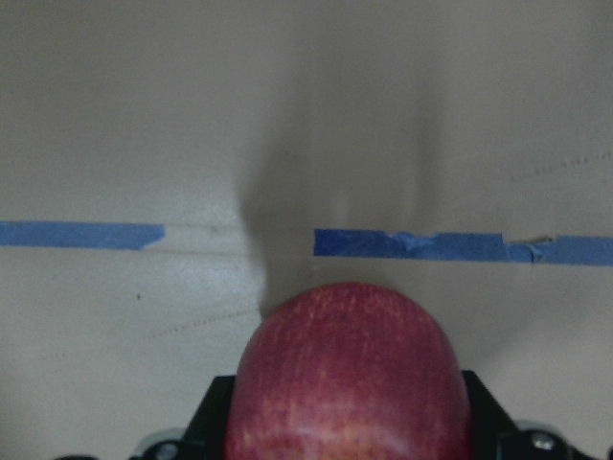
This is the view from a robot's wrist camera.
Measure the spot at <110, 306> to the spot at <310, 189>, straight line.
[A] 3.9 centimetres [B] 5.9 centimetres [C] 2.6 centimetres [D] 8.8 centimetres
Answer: D
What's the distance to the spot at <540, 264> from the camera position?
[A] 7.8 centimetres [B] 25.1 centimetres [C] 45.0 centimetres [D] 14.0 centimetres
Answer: D
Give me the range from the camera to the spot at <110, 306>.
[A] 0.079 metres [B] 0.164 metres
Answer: B
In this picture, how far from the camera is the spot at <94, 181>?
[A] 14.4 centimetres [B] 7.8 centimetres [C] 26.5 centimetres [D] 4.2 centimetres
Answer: A
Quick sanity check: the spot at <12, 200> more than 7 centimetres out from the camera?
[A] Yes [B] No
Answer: A
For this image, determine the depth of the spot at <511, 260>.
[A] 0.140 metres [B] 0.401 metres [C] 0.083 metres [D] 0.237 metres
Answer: A
